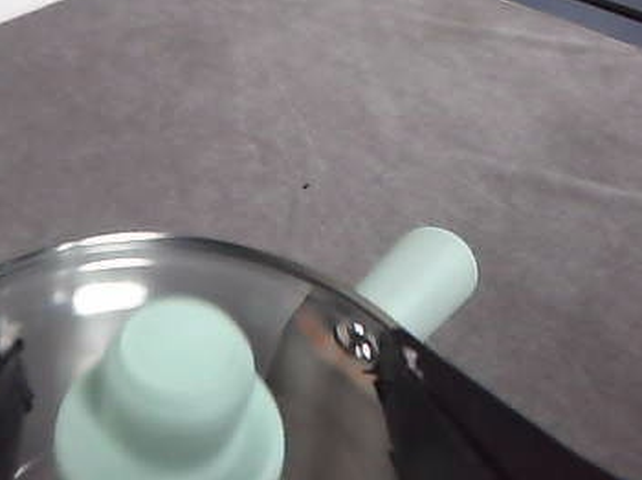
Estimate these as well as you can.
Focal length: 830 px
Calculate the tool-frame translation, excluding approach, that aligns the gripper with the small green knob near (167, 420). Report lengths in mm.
8 millimetres left, 33 millimetres down.

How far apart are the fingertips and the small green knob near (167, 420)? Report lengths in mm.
Approximately 45 millimetres.

